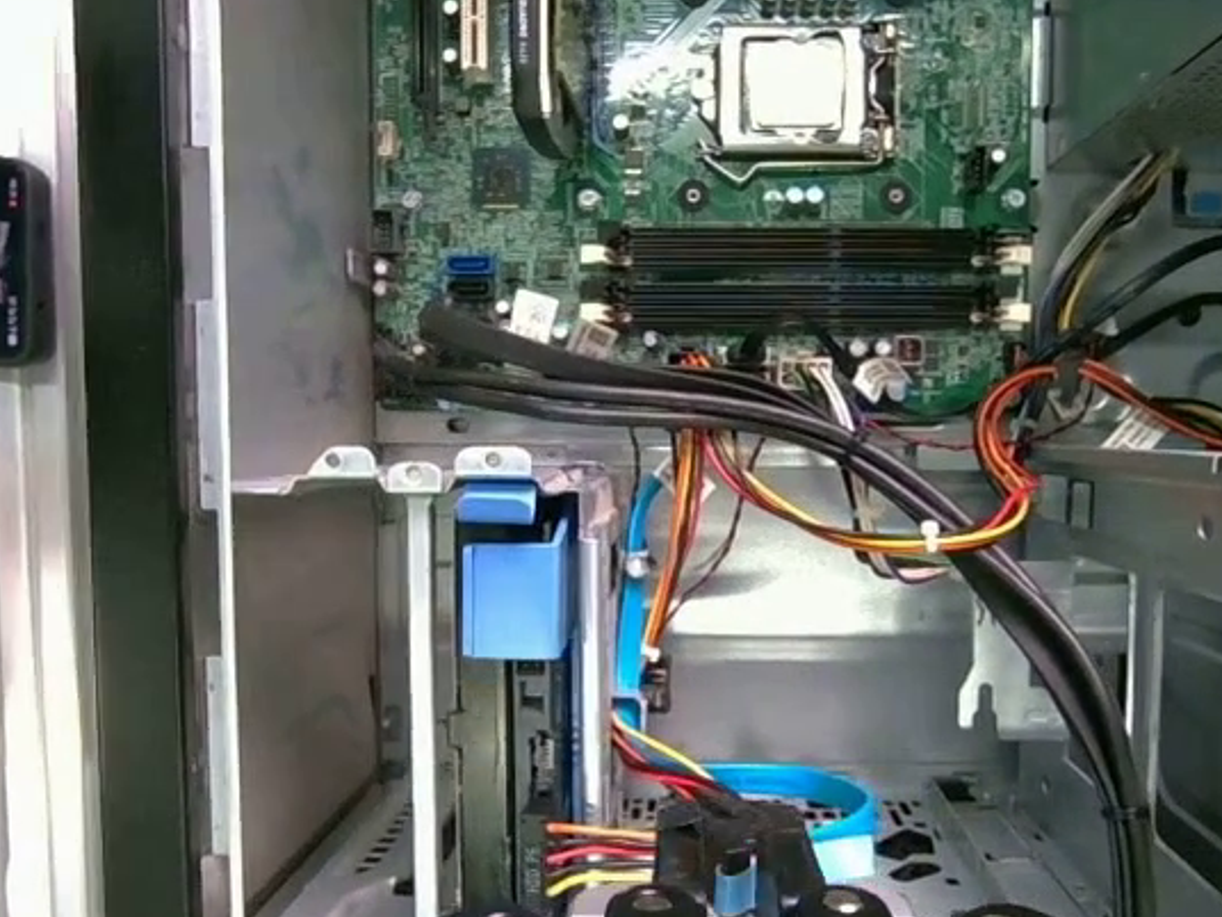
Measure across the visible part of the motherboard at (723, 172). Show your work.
True span ≈ 24.3 cm
Opposite edges: (377, 172), (1029, 172)
Span in pixels = 1029 − 377 = 652 px
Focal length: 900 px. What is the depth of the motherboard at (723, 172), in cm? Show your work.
Depth = focal length × true span ÷ span in pixels = 900 × 24.3 ÷ 652 = 33.5 cm
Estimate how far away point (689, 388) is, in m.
0.275
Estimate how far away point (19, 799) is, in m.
0.374
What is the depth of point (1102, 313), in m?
0.320
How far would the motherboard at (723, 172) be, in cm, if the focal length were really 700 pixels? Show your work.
Depth = focal length × true span ÷ span in pixels = 700 × 24.3 ÷ 652 = 26.1 cm
